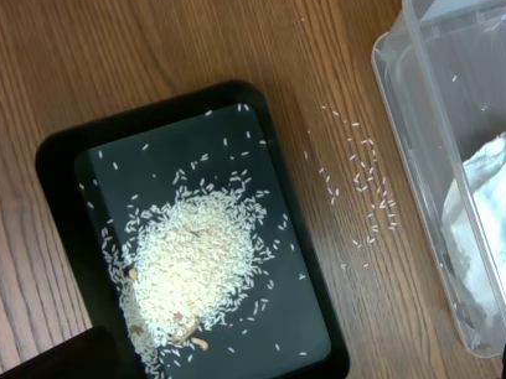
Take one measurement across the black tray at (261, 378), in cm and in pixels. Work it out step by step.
Physical span ≈ 19.3 cm
Edge pixels: (83, 299), (305, 226)
Span in the image = √((305 − 83)² + (299 − 226)²) = 234 px
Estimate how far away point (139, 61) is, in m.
0.353
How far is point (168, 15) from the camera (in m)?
0.355
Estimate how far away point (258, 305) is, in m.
0.366
